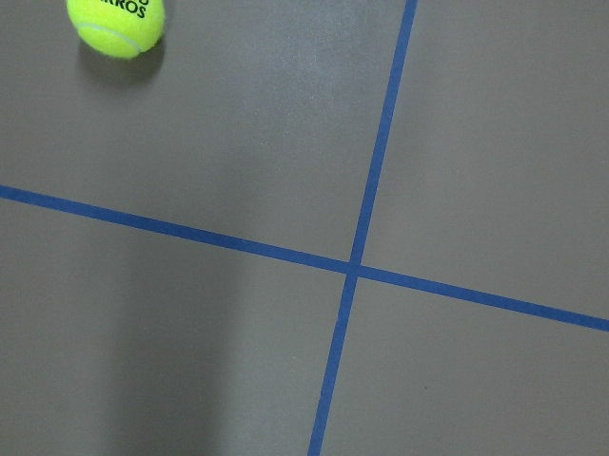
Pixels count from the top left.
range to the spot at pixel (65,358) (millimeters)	352
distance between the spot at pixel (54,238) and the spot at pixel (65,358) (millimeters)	96
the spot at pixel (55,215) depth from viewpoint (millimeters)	356
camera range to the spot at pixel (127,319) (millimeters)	357
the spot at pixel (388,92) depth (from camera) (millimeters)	383
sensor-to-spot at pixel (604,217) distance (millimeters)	396
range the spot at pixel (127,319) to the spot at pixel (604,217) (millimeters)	424
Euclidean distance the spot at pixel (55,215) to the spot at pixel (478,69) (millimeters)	381
